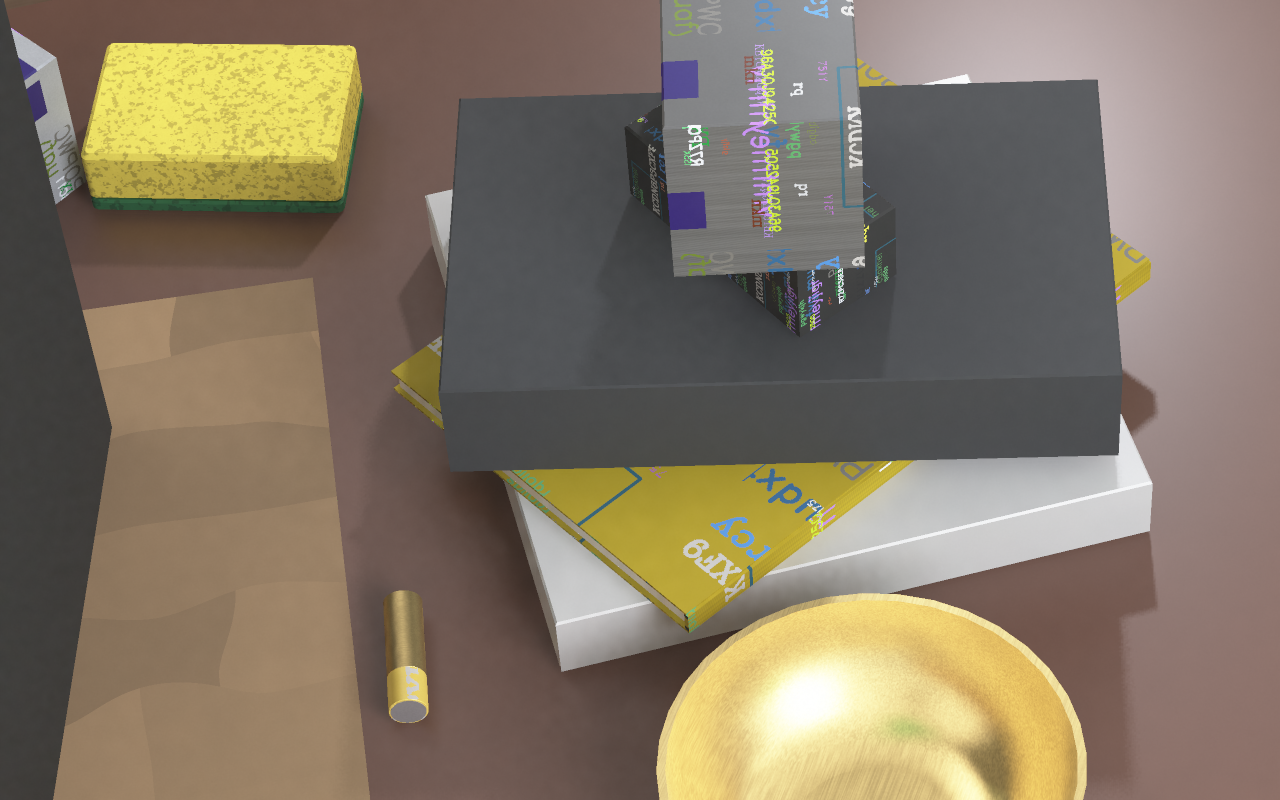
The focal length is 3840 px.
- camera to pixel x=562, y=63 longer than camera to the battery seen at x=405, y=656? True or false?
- True
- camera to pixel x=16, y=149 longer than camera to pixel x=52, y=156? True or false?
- False
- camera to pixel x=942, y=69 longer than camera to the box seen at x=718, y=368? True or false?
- True
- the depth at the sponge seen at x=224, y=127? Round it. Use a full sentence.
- The estimated depth of the sponge seen at x=224, y=127 from the camera is 1.5 metres.
